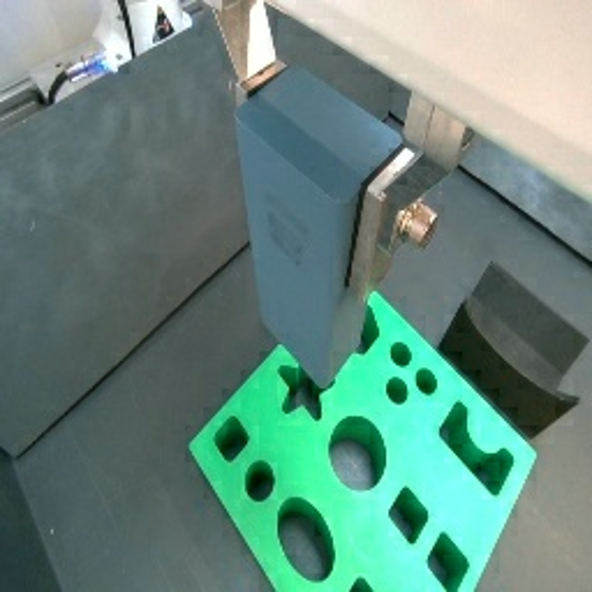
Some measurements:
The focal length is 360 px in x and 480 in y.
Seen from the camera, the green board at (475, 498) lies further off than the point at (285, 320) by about 135 mm.
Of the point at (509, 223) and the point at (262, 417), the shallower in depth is the point at (262, 417).
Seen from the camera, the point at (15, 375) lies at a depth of 332 mm.
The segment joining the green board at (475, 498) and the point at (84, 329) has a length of 392 mm.
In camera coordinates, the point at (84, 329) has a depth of 369 mm.
